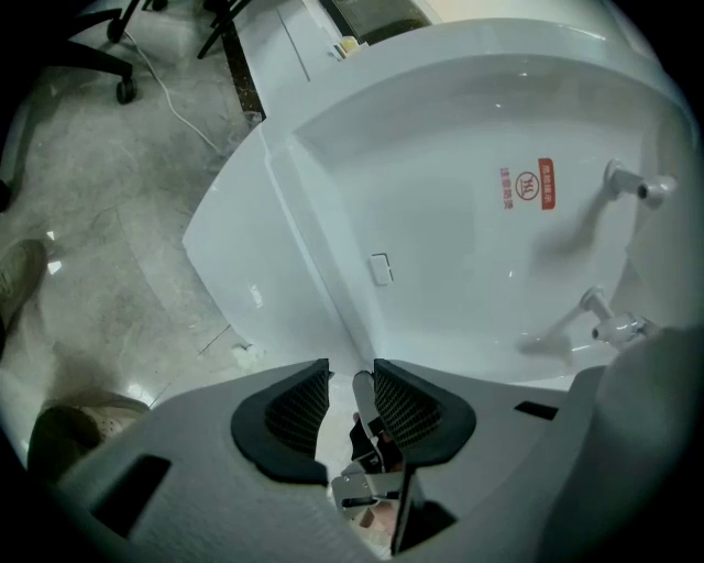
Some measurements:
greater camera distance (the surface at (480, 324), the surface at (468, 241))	surface at (480, 324)
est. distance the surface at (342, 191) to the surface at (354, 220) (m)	0.025
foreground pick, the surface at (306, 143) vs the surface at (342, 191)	surface at (306, 143)
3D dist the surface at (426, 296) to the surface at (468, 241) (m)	0.061
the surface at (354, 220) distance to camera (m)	0.131
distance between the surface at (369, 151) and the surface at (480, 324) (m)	0.178
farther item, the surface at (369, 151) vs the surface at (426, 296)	surface at (426, 296)
